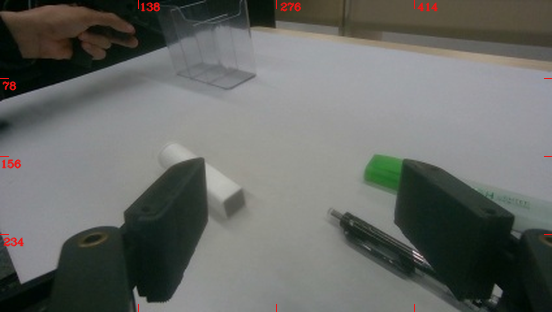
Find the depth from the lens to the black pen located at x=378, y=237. about 17.0 centimetres
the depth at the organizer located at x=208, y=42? about 35.6 centimetres
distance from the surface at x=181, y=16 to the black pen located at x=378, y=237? about 34.9 centimetres
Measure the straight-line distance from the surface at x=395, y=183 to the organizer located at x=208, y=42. about 28.0 centimetres
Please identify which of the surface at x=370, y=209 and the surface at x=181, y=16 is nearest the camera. the surface at x=370, y=209
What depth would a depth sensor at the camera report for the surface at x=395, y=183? about 20.7 centimetres
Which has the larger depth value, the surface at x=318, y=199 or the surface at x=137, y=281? the surface at x=318, y=199
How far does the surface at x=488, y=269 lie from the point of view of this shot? about 6.8 centimetres
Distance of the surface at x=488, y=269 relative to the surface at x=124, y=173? about 27.1 centimetres
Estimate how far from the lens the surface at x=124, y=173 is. about 26.0 centimetres
